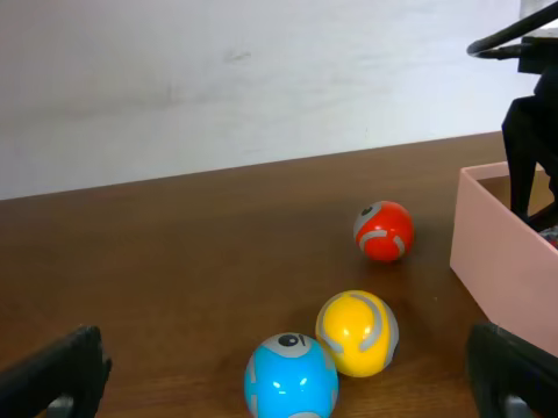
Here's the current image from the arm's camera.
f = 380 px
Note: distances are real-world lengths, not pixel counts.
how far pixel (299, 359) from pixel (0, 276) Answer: 41.1 cm
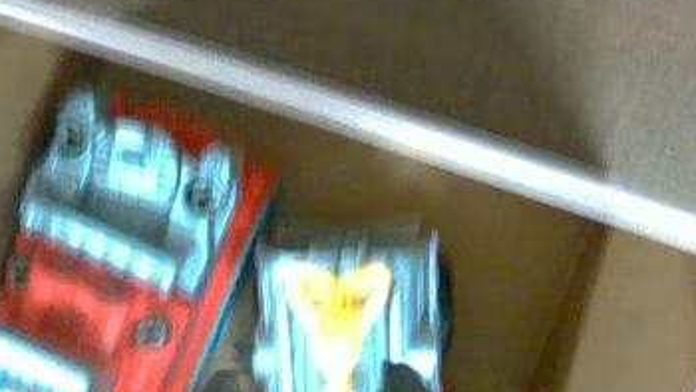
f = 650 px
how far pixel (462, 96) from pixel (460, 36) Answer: 2.0 cm
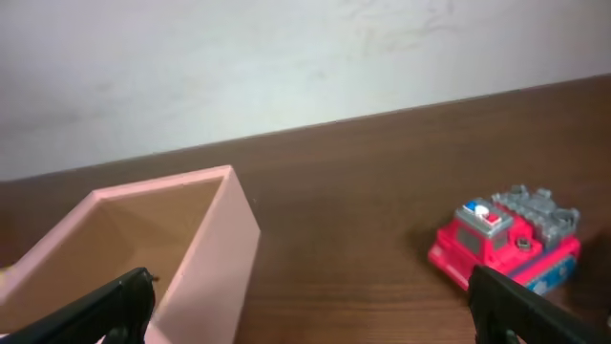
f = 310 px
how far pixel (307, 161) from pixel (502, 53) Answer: 37.6 cm
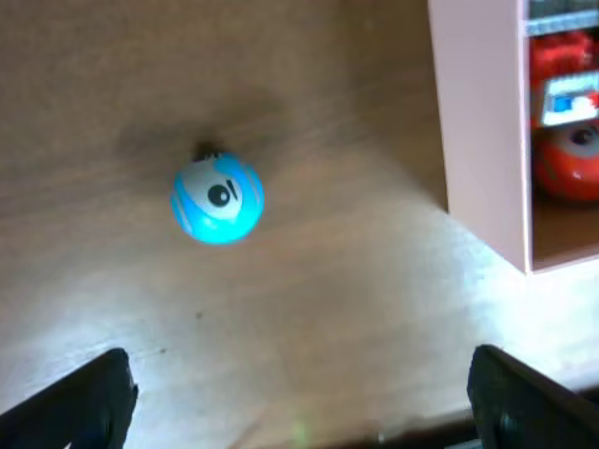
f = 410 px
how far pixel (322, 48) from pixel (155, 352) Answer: 27.8 cm
